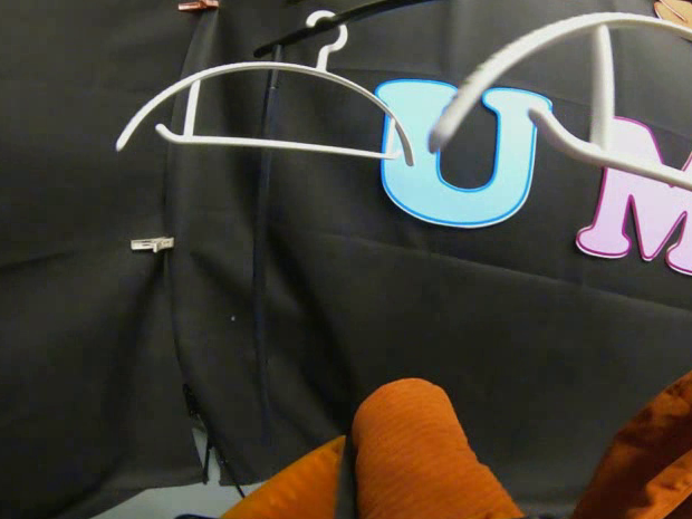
What depth would a depth sensor at the camera report for the orange garment at pixel (413, 458) in mm?
99
What depth would a depth sensor at the camera report for the spot at (99, 317) in mm?
671
What depth would a depth sensor at the camera report for the spot at (305, 244) in mm?
792
What depth would a depth sensor at the camera report for the spot at (102, 296) in mm?
671
What depth would a depth sensor at the camera report for the spot at (557, 107) in mm?
510
What depth would a depth sensor at the camera report for the spot at (528, 460) in mm?
710
The spot at (377, 174) is how far from the camera in mm?
693
If I'm looking through this camera, how far away is the spot at (215, 126) in mm?
794
